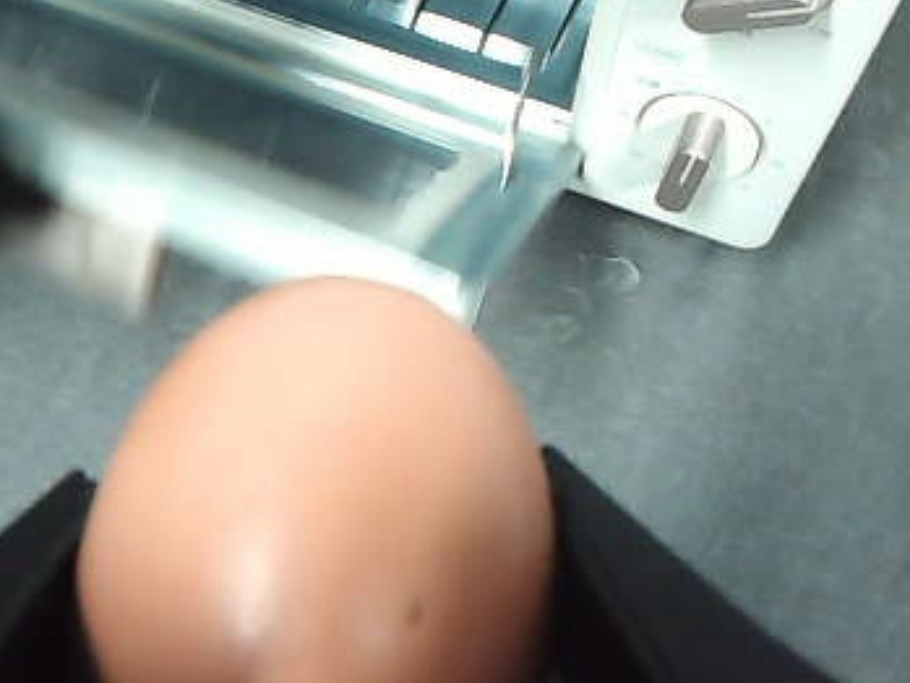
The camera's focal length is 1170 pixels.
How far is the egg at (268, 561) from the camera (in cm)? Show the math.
Real span ≈ 3.9 cm
Edge pixels: (79, 561), (551, 561)
Span in pixels = 551 - 79 = 472 px
Distance = focal length × real span / span in pixels = 1170 × 3.9 / 472 = 9.7 cm
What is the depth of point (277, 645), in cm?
8.9
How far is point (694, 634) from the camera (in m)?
0.084
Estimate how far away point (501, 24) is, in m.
0.457
